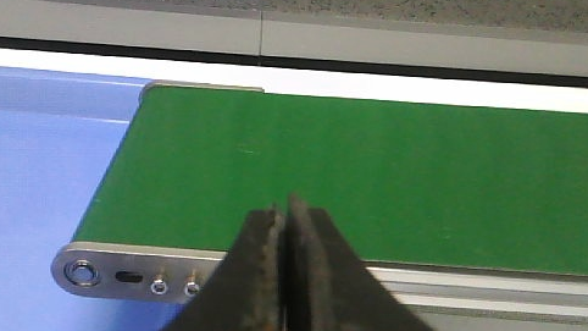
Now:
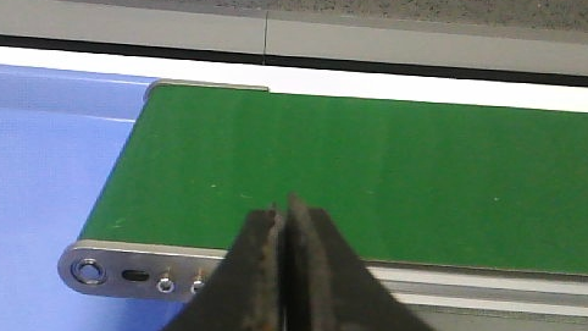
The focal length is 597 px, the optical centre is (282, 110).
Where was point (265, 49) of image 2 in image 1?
[260, 50]
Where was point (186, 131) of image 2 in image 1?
[181, 132]
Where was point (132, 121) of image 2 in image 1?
[126, 122]
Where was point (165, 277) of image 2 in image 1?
[159, 279]
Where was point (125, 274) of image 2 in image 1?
[118, 275]
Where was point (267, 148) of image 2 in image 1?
[263, 149]
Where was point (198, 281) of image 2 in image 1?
[191, 282]
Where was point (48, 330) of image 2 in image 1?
out of view
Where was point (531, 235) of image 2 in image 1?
[528, 235]
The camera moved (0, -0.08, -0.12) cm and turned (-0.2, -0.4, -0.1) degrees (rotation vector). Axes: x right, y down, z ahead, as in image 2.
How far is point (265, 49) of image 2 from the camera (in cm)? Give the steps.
Same point in image 1: (260, 50)
Lens distortion: small
With the camera's turn undone = (260, 50) rotated by (0.2, 0.4, 0.1) degrees = (264, 48)
Parallax in x = 264 − 265 = -1 px, too small to triangulate
Estimated depth ≈ 58.1 cm
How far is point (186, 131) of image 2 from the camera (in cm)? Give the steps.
Same point in image 1: (181, 132)
Lens distortion: small
With the camera's turn undone = (181, 132) rotated by (0.2, 0.4, 0.1) degrees = (185, 130)
Parallax in x = 185 − 186 = -1 px, too small to triangulate
Estimated depth ≈ 34.1 cm
